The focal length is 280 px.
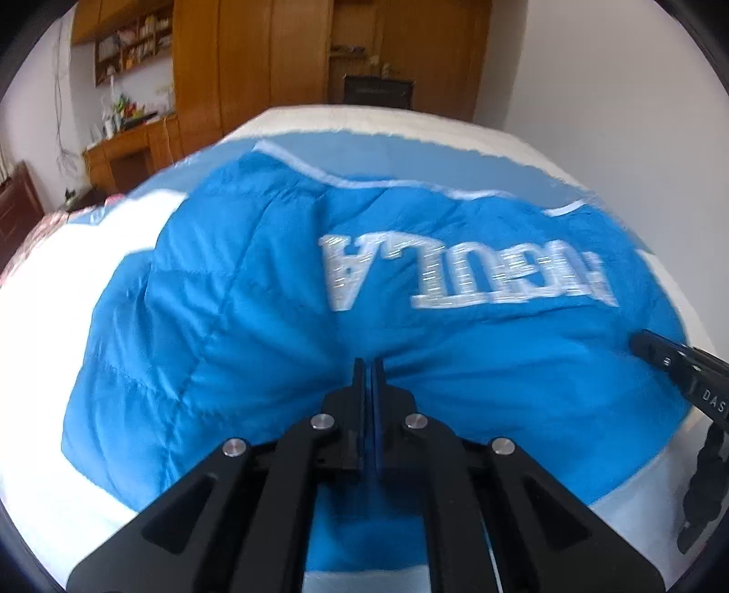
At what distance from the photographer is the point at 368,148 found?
1.392 feet

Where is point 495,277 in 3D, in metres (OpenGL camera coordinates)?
(0.075, 0.013, -0.146)

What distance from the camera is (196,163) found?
0.352 m

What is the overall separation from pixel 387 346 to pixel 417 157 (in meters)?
0.401

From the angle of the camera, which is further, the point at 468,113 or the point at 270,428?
the point at 468,113

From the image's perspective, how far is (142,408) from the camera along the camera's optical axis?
8.0 centimetres

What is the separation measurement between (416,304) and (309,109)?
35.10 inches

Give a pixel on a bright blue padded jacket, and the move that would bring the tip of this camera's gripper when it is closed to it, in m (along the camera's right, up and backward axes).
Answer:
(254, 319), offset (-0.045, 0.027, 0.021)

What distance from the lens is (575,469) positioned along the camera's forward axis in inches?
3.11

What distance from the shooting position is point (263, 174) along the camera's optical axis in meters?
0.165

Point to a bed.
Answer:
(54, 328)

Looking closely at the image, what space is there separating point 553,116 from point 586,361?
1801 millimetres

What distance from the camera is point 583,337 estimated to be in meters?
0.120

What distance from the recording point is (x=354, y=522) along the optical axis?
7.3cm

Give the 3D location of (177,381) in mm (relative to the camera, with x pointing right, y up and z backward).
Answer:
(-73, -32, -88)

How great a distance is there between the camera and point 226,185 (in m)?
0.156

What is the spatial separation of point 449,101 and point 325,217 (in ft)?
8.744

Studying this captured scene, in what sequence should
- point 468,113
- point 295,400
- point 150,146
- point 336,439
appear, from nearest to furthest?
point 336,439
point 295,400
point 150,146
point 468,113

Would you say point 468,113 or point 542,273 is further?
point 468,113
